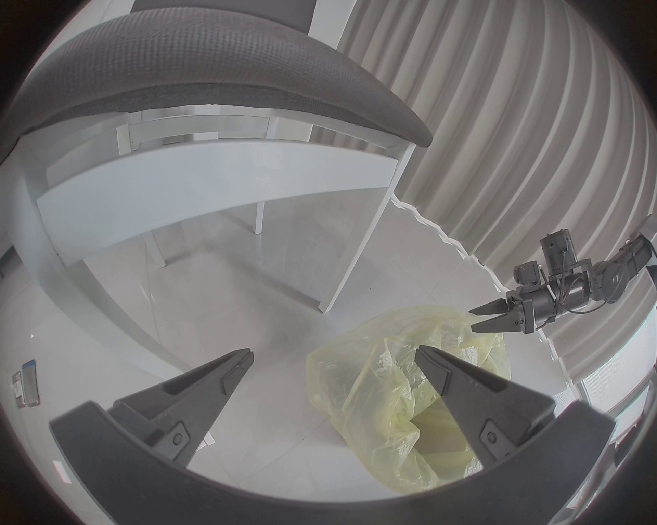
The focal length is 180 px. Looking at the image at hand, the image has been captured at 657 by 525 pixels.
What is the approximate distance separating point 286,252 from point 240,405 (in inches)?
18.06

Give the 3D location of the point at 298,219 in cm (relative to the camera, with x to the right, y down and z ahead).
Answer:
(-13.4, -19.3, 75.1)

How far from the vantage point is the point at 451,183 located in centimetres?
99.2

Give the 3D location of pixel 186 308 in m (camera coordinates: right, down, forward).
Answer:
(-0.353, 0.110, 0.358)

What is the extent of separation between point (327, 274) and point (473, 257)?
46.08 inches

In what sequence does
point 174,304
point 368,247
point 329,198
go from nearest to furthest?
point 174,304 < point 368,247 < point 329,198

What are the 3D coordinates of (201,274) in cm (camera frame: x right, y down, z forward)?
(-35.9, 3.1, 43.4)

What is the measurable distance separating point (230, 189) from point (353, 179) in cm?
12.0

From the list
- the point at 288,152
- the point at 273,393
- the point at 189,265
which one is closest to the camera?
the point at 288,152

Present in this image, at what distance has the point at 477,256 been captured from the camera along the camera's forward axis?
1.041 metres

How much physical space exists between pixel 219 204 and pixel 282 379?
0.367 m

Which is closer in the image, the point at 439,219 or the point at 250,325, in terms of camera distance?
the point at 250,325

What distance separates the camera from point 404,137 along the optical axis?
148 millimetres

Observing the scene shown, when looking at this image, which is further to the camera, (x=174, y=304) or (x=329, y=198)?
(x=329, y=198)

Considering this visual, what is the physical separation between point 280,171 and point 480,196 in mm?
1318

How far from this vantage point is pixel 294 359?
364 millimetres

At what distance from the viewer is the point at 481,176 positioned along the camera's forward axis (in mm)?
839

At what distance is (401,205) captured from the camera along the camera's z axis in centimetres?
129.8

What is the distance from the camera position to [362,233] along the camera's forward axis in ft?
0.975

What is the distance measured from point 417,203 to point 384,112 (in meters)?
1.370

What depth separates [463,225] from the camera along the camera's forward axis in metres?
1.030

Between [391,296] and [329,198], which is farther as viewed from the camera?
[329,198]

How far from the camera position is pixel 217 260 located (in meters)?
0.485
